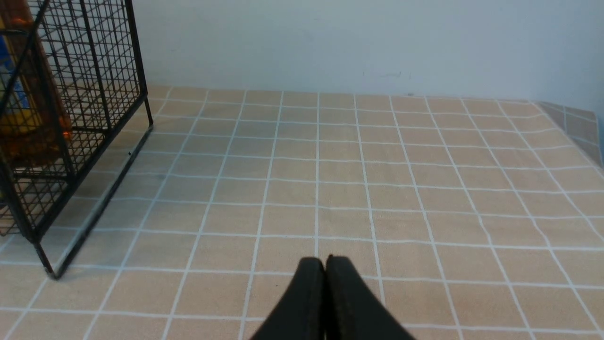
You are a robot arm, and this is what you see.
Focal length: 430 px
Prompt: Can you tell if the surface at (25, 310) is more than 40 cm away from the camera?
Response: no

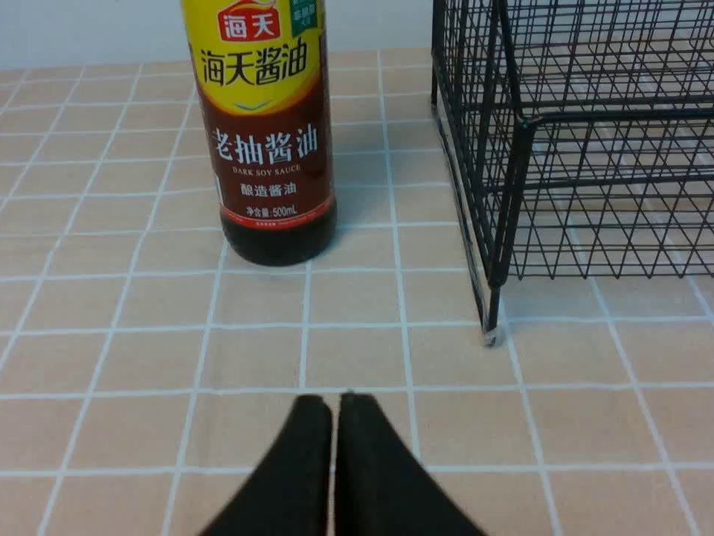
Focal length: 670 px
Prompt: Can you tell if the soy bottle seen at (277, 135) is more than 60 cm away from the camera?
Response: no

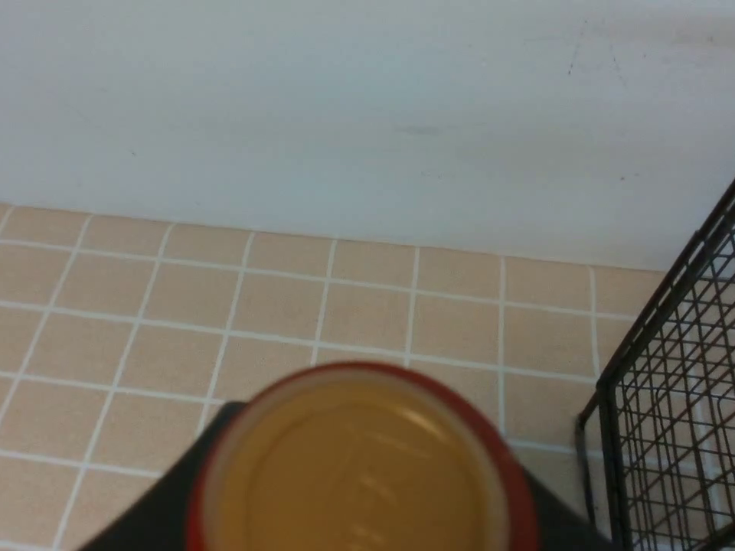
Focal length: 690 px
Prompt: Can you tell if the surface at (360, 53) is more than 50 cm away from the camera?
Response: no

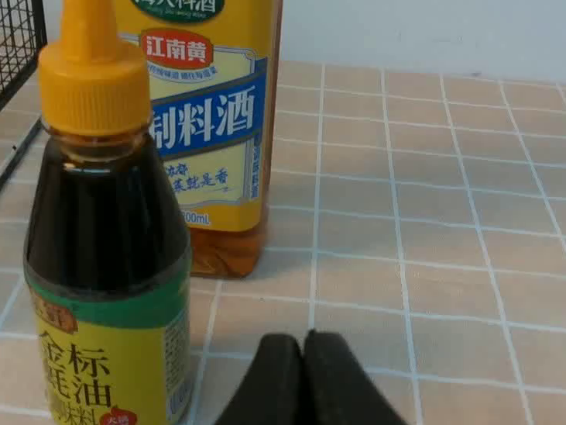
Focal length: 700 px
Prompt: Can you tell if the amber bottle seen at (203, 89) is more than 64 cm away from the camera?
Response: no

